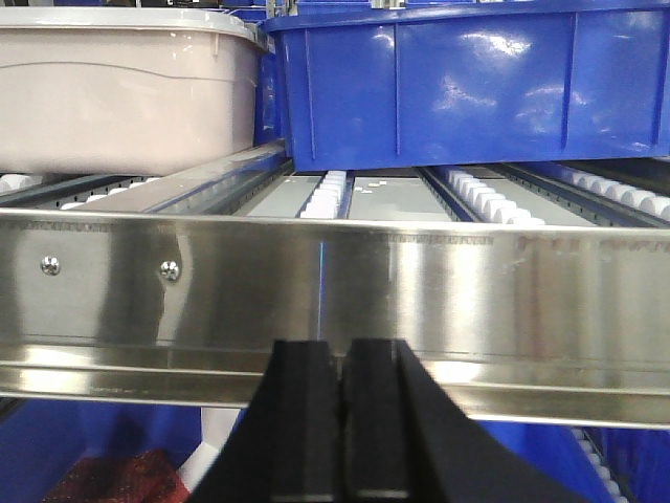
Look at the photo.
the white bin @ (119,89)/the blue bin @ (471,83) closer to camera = white bin
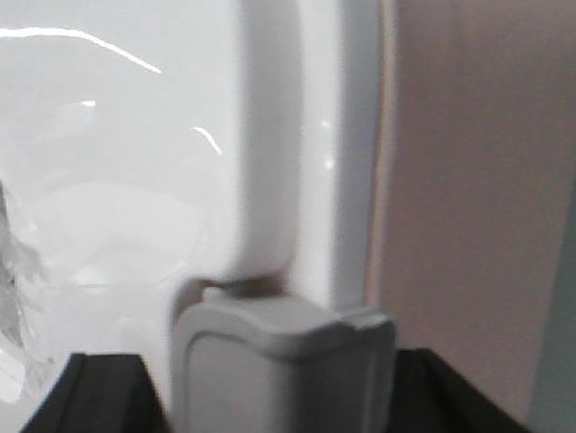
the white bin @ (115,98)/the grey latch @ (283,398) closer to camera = grey latch
